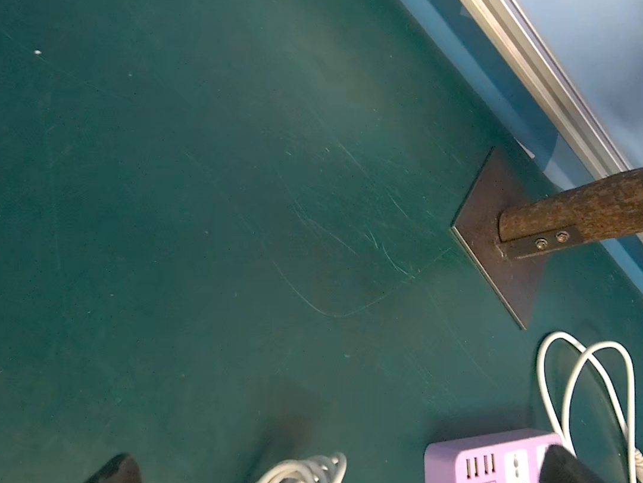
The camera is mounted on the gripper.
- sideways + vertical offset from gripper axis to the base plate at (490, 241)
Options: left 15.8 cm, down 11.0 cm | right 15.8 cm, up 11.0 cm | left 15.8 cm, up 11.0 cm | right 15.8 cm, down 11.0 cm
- right 15.8 cm, down 11.0 cm
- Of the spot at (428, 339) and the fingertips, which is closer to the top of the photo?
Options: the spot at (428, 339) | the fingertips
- the spot at (428, 339)
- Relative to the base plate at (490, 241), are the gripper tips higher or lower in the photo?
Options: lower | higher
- lower
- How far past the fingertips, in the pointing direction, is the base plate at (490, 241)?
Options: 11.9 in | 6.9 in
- 11.9 in
